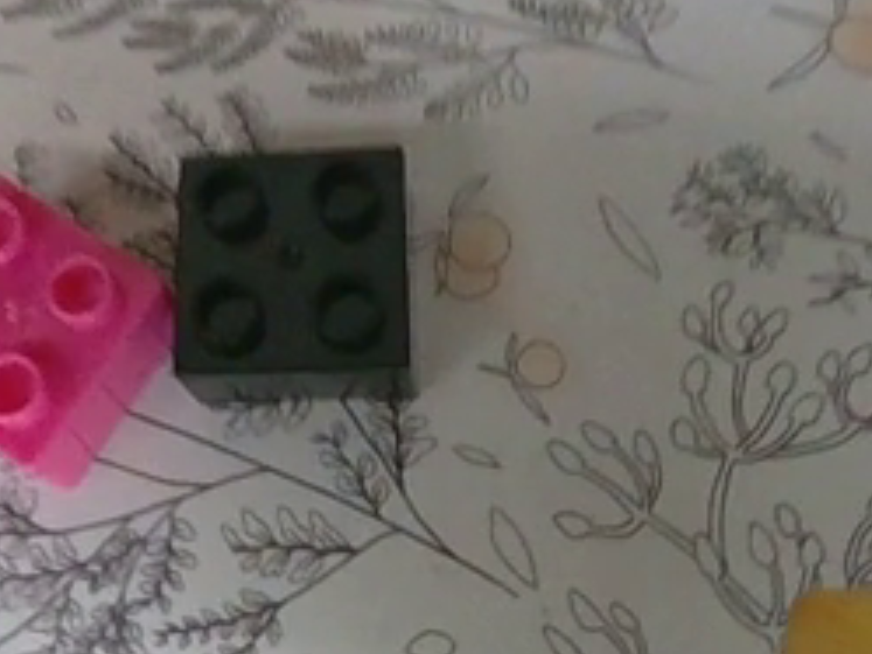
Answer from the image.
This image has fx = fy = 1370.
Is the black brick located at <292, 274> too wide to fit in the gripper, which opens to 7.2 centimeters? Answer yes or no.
No
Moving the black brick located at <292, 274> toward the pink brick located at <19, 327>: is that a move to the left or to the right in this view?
Left
